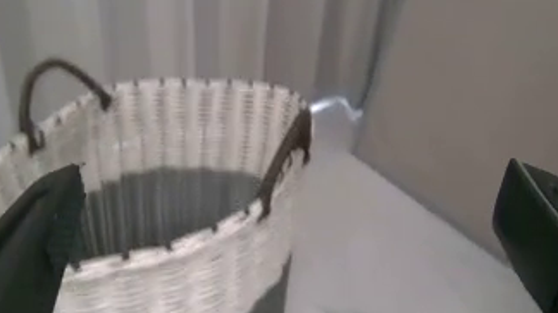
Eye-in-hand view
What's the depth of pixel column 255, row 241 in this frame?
55.8 centimetres

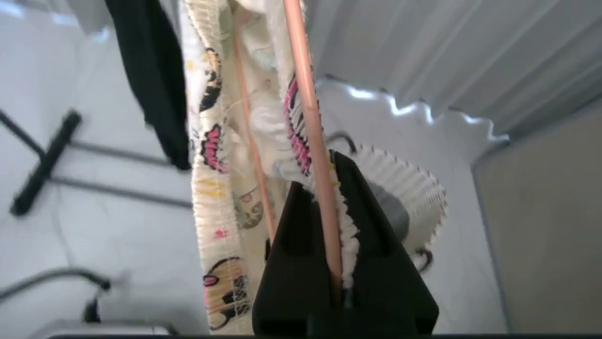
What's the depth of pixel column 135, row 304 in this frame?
92.7 centimetres

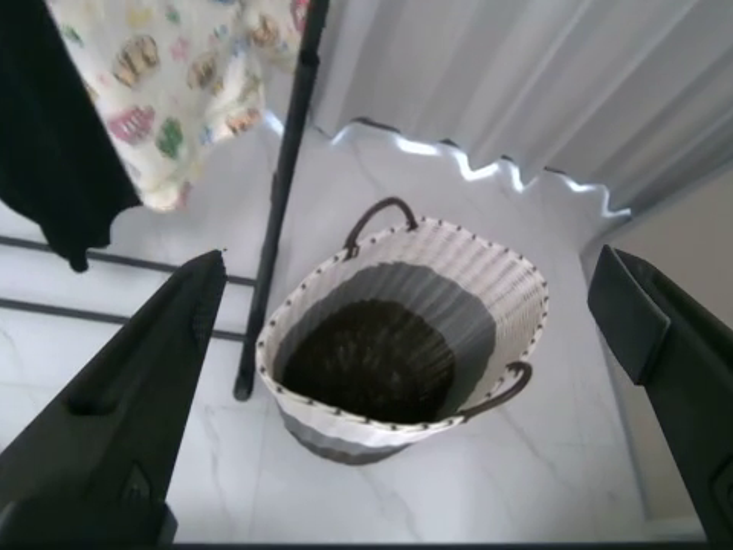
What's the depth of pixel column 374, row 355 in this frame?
118.8 centimetres

